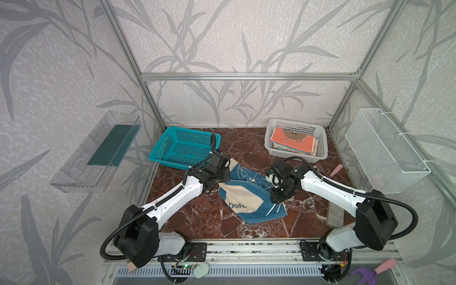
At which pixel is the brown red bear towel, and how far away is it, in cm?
(300, 139), 110.7 cm
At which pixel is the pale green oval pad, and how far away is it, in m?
(201, 269), 0.703 m
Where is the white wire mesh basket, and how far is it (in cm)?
(383, 162), 80.7 cm
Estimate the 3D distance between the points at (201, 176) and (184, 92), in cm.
68.1
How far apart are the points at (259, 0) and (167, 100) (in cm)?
74.1
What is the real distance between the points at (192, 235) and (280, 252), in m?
0.402
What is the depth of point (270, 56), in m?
0.916
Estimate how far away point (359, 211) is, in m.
0.429
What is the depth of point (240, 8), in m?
0.751
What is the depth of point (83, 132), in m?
0.649
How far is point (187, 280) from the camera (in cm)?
70.0
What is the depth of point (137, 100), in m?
0.984
